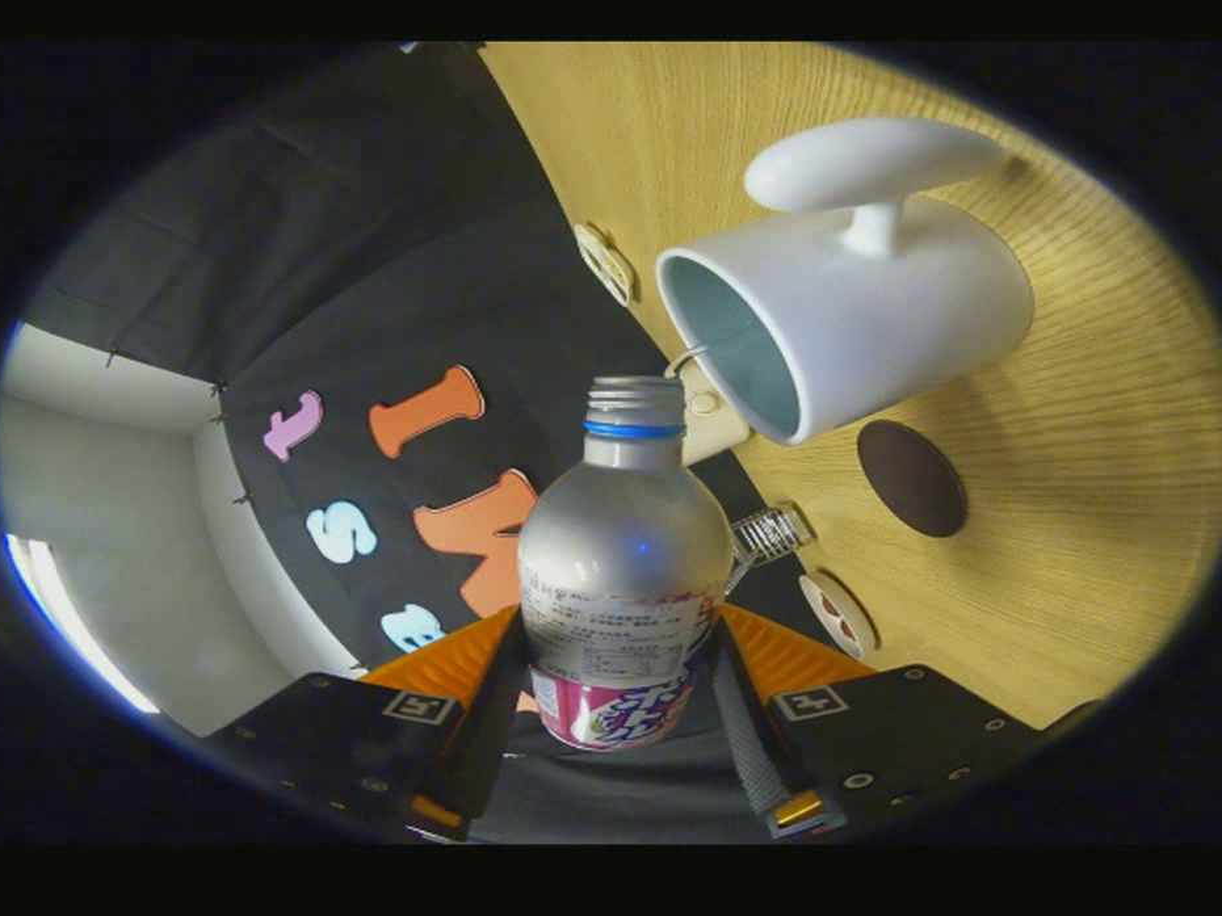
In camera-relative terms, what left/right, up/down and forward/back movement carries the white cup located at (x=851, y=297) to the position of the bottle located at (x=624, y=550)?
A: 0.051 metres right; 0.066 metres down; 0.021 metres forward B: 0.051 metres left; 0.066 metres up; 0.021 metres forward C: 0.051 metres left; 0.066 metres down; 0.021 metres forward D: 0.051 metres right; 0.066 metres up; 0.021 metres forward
C
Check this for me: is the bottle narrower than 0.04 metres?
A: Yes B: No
B
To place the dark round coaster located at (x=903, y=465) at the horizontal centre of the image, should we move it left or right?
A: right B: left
B
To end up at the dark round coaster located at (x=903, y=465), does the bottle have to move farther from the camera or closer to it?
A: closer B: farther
B
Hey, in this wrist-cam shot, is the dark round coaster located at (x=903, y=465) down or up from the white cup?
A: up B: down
B
